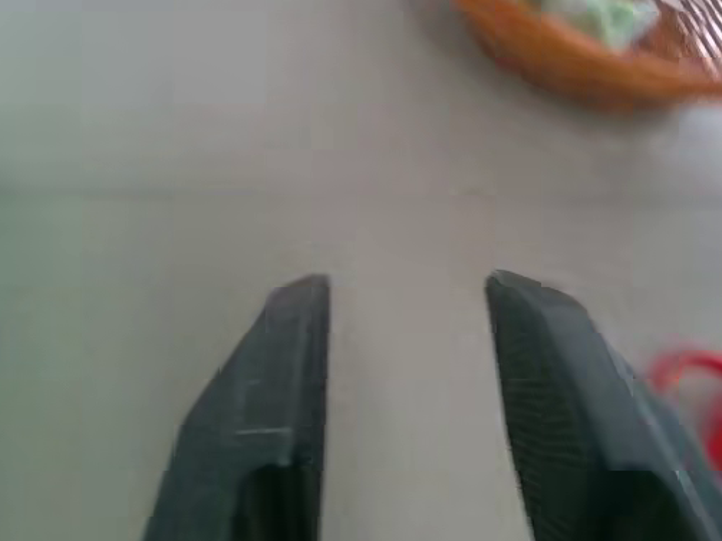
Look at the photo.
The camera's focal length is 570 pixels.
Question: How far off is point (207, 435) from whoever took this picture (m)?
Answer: Around 0.061 m.

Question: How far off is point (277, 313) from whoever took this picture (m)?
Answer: Around 0.076 m.

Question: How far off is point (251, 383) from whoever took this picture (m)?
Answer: Around 0.065 m.

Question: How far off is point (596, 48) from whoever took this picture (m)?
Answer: Around 0.276 m.

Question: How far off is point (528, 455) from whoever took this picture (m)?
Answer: Around 0.074 m.

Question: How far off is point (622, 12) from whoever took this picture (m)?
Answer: Around 0.328 m.

